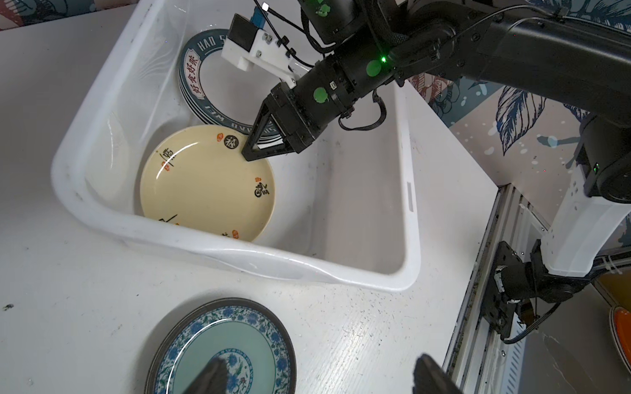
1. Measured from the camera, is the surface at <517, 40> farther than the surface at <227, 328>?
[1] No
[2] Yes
1
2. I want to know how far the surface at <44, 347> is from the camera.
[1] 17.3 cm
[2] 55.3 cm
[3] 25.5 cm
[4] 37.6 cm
3
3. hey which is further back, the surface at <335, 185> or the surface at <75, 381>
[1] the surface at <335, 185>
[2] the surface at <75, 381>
1
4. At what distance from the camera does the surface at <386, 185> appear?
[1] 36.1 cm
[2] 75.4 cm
1
